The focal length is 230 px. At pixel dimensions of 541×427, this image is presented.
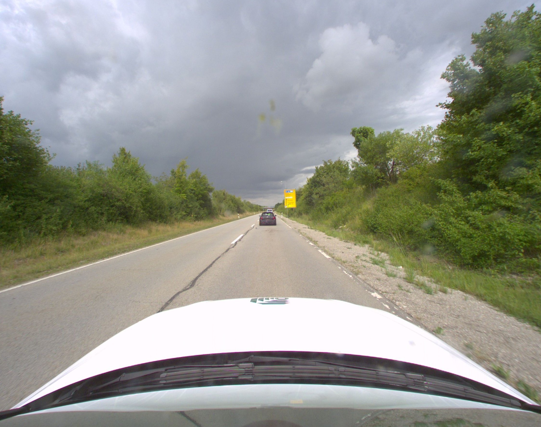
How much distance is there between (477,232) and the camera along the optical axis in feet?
22.1

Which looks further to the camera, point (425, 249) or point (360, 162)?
point (360, 162)

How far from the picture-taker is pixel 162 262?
7050 mm

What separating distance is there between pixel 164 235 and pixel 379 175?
17.5 meters

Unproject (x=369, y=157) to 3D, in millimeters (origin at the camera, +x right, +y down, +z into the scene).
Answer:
(8555, -4811, 20382)

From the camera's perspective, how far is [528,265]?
17.9 ft

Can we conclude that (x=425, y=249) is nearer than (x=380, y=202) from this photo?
Yes

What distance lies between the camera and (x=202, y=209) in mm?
33151

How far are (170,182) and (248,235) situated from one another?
21.3 metres

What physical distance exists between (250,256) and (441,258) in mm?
6003

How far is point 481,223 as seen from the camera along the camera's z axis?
5.99 metres

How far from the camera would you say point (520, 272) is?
5.44 meters

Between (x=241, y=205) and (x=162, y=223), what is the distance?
57595mm

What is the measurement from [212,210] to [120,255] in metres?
32.2

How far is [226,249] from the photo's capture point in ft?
30.5

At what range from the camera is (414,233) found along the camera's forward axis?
931 centimetres

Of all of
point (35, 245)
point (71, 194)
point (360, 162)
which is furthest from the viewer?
point (360, 162)

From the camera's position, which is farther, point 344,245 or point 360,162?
point 360,162

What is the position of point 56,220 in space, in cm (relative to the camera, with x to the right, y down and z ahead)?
(-995, 33, 1070)

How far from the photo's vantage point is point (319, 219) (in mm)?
28604

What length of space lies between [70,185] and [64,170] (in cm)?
447

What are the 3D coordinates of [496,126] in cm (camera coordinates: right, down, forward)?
(598, -227, 627)

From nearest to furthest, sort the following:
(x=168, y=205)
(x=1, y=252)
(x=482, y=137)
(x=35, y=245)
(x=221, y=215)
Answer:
(x=482, y=137)
(x=1, y=252)
(x=35, y=245)
(x=168, y=205)
(x=221, y=215)
